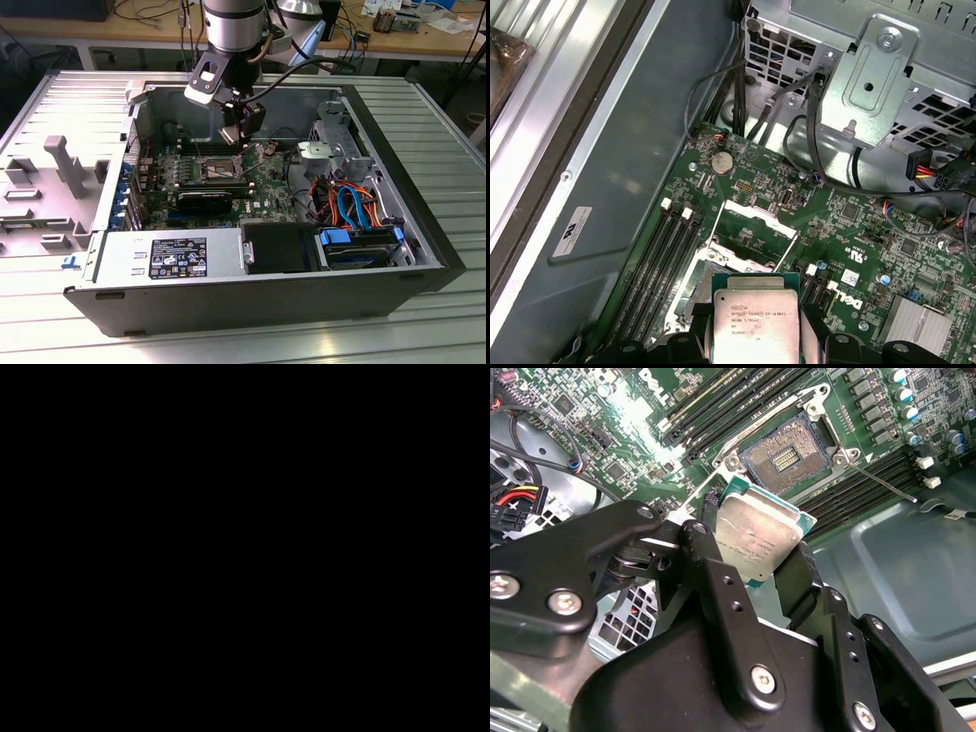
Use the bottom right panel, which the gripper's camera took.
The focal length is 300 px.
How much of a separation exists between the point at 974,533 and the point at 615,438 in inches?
10.75

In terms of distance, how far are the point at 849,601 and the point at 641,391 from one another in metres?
0.218

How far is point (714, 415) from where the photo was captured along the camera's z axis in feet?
0.728

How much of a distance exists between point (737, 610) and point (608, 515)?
5.3 centimetres

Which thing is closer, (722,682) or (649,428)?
(722,682)

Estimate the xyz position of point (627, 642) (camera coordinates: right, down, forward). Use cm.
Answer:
(-9.9, 9.0, 28.4)

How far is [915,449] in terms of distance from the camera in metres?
0.226

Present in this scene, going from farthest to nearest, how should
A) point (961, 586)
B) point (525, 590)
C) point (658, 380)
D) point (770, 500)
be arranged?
point (658, 380) > point (961, 586) > point (770, 500) > point (525, 590)

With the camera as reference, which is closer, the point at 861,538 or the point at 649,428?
the point at 649,428

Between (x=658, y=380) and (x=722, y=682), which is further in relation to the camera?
(x=658, y=380)

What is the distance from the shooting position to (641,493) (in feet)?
0.863

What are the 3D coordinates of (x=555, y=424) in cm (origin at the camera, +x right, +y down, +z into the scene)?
(-13.6, -9.6, 23.0)

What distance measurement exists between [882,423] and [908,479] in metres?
0.056

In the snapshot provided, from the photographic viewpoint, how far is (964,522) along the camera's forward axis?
216mm

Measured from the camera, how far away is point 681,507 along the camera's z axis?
0.870ft

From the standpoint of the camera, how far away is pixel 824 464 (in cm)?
24.3

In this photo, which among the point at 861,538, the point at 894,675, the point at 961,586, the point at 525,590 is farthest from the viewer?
the point at 861,538

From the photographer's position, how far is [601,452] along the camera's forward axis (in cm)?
24.3

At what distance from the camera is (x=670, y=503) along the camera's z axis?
268 millimetres

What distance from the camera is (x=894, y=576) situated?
221 millimetres

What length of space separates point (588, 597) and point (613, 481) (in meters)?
0.212

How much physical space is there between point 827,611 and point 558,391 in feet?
0.778

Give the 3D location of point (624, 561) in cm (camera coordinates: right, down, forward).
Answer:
(-3.9, 0.5, 10.9)
